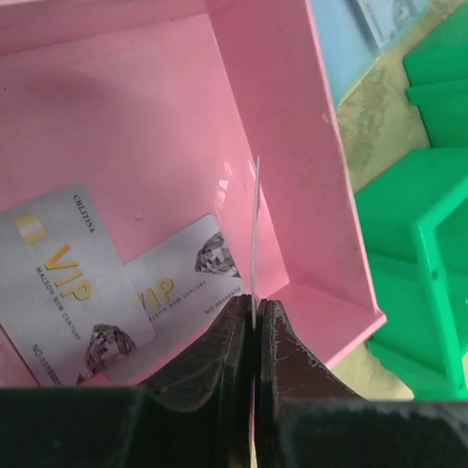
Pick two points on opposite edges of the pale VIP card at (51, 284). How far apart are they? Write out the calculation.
Real size ≈ 8.5 cm
Edge pixels: (14, 207), (94, 374)
Size in the image = √((94 − 14)² + (374 − 207)²) = 185 px
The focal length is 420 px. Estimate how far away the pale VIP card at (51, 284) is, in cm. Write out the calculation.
Distance from the camera = focal length × real size ÷ size in the image = 420 × 8.5 ÷ 185 = 19.3 cm
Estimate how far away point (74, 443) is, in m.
0.030
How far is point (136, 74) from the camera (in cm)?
19.1
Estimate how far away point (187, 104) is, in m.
0.208
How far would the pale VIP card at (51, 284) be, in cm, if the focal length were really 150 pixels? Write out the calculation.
Distance from the camera = focal length × real size ÷ size in the image = 150 × 8.5 ÷ 185 = 6.9 cm
